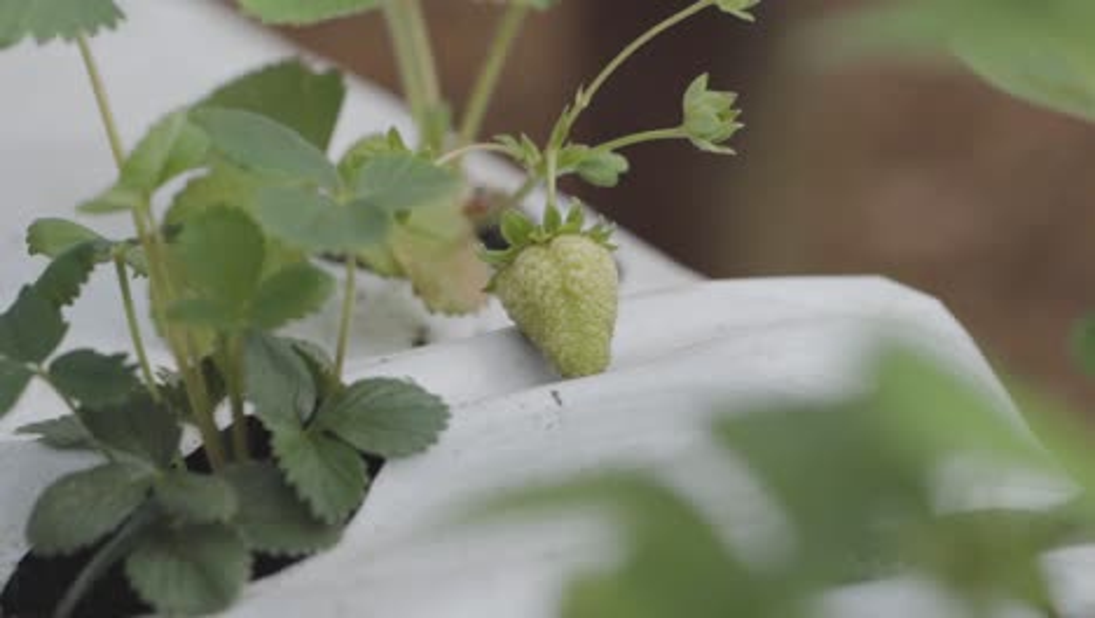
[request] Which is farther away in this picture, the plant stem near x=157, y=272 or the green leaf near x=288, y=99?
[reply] Depth comparison of the plant stem near x=157, y=272 and the green leaf near x=288, y=99: the farther is the green leaf.
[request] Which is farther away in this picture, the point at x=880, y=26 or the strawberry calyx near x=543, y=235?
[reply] Depth comparison of the point at x=880, y=26 and the strawberry calyx near x=543, y=235: the farther is the strawberry calyx near x=543, y=235.
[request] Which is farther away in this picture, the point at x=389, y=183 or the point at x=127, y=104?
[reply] Depth comparison of the point at x=389, y=183 and the point at x=127, y=104: the farther is the point at x=127, y=104.
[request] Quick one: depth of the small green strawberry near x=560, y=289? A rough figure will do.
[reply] The small green strawberry near x=560, y=289 sits 53 centimeters from the camera.
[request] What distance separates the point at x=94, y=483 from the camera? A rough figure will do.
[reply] The camera is separated from the point at x=94, y=483 by 47 centimeters.
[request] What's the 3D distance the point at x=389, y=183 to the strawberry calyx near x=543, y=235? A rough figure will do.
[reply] The point at x=389, y=183 and the strawberry calyx near x=543, y=235 are 8 centimeters apart.
